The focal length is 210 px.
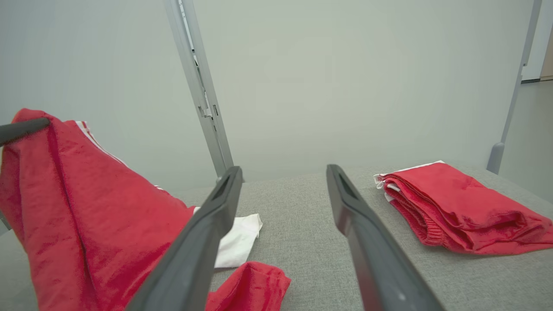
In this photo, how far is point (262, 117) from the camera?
0.707 meters

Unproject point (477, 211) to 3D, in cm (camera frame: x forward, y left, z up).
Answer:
(23.7, -23.0, -6.5)

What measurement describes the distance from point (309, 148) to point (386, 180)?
0.438 metres

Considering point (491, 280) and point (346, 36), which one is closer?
point (491, 280)

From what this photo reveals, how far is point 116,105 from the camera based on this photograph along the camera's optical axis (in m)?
0.704

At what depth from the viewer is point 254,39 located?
2.033ft

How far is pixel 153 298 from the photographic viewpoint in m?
0.052

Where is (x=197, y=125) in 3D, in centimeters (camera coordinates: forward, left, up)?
(72.5, 26.7, 9.9)

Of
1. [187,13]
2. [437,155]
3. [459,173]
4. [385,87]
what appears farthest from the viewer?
[437,155]

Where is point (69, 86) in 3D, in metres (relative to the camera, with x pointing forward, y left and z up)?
(0.683, 0.690, 0.229)

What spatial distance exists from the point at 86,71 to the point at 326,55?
765 mm

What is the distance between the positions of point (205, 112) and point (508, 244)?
0.731 m

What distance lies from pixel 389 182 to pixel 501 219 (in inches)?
4.92

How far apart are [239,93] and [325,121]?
291 mm

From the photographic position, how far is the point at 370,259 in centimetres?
6.4

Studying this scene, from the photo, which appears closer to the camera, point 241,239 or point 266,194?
point 241,239

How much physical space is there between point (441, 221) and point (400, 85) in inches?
21.76

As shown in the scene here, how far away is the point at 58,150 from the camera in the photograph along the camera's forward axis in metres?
0.241

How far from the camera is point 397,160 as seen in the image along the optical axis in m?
0.751

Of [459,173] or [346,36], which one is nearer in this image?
[459,173]

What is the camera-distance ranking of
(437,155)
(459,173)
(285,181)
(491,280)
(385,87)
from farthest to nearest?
(437,155)
(385,87)
(285,181)
(459,173)
(491,280)

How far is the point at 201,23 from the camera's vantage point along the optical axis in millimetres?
607

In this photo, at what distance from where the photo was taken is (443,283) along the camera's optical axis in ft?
0.682
